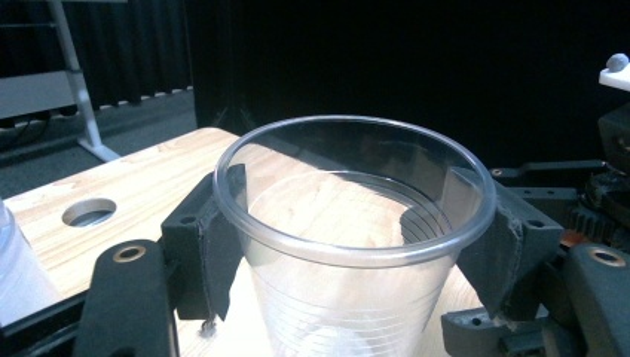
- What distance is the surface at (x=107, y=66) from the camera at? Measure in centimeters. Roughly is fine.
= 196
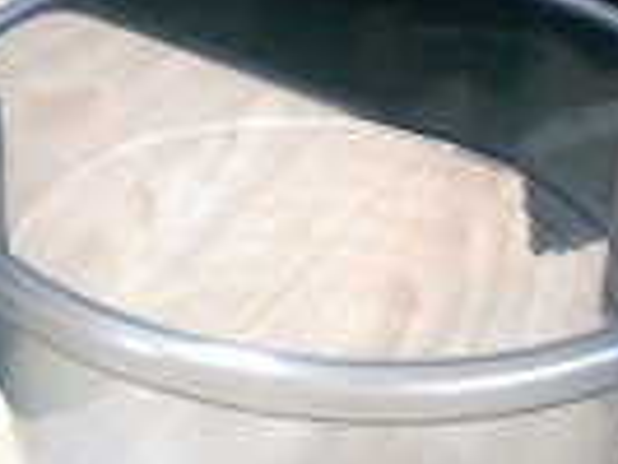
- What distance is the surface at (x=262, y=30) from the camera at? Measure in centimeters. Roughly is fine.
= 10
